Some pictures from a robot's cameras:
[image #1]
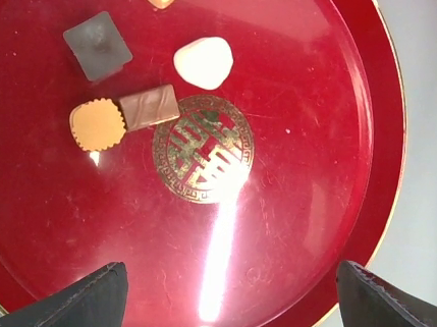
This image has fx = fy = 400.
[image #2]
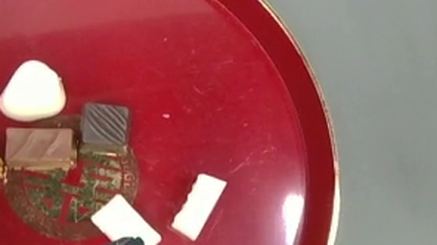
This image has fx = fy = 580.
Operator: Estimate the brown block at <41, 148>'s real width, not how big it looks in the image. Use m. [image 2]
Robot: 0.023
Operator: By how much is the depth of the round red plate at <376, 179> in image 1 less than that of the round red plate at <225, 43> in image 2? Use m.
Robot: 0.050
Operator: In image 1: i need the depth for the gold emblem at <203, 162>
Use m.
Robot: 0.263
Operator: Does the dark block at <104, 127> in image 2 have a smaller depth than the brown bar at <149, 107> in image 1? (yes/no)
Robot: No
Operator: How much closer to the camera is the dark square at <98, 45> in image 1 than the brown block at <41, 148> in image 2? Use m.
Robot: 0.094
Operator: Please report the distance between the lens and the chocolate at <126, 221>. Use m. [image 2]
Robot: 0.315
